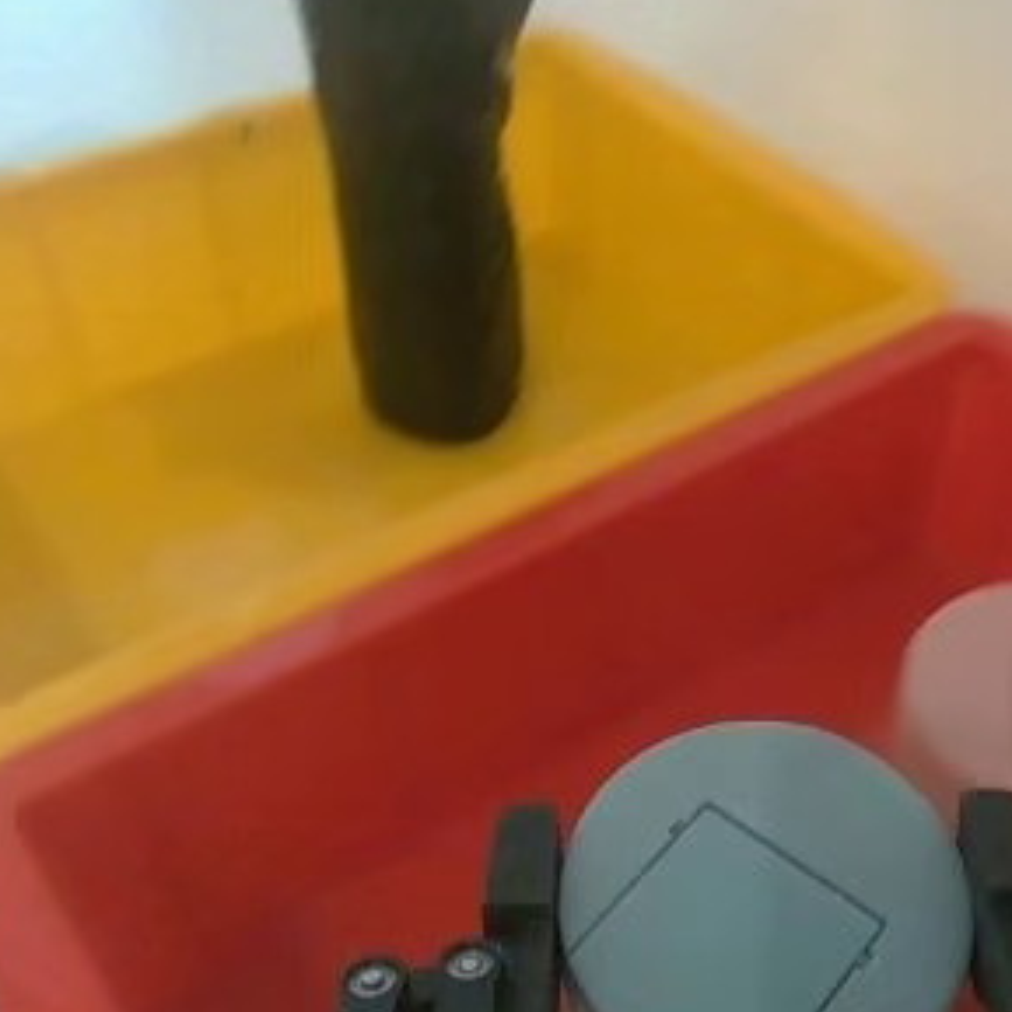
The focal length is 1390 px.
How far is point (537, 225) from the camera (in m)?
0.453
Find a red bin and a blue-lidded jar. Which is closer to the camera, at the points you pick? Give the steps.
Red bin: at (211, 856), depth: about 25.3 cm
Blue-lidded jar: at (754, 933), depth: about 15.5 cm
Compare the depths: 15.5 < 25.3
Closer: blue-lidded jar
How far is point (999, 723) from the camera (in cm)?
22.4
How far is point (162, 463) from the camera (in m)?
0.373
